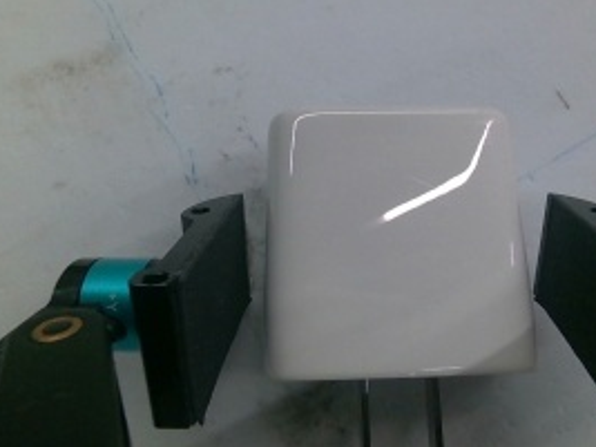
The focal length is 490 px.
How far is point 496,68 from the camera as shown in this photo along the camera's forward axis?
0.400 feet

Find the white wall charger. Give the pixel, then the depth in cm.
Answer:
[396,246], 7.5 cm

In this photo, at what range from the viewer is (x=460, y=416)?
0.10 metres

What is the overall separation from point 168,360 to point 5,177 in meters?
0.08

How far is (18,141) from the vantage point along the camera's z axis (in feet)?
0.41

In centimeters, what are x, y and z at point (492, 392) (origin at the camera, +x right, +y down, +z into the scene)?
(4.2, 3.7, 10.1)

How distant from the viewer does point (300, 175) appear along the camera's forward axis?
78 mm

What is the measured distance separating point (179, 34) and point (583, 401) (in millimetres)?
132

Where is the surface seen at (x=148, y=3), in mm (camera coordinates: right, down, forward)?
(-39, -59, 134)

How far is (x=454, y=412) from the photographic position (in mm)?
100

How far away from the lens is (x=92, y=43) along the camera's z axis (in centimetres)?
13.1

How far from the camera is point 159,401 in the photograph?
0.233 ft

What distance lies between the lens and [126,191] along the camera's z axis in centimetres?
11.9

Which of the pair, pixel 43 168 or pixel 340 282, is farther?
pixel 43 168

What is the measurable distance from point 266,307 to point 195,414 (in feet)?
0.06

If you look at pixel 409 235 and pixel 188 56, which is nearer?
pixel 409 235

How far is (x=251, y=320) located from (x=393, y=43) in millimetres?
81
